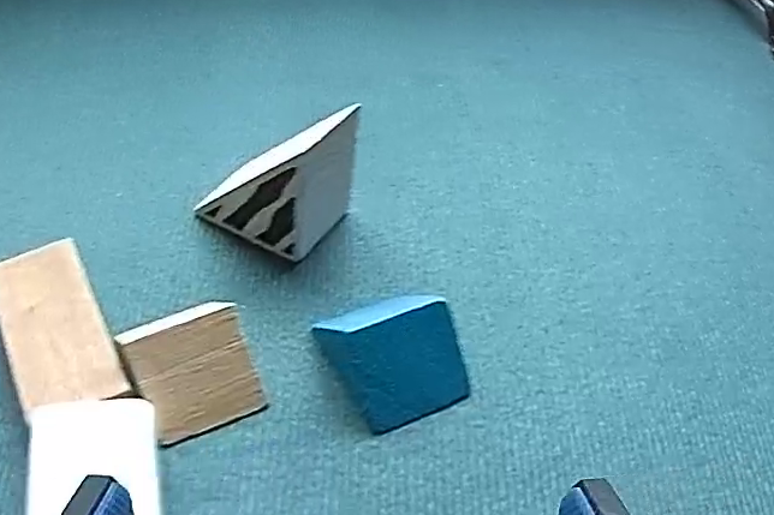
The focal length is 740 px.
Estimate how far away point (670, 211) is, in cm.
25.0
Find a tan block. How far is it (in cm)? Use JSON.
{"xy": [190, 364], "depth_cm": 18.0}
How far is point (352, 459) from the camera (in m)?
0.18
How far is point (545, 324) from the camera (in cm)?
21.1
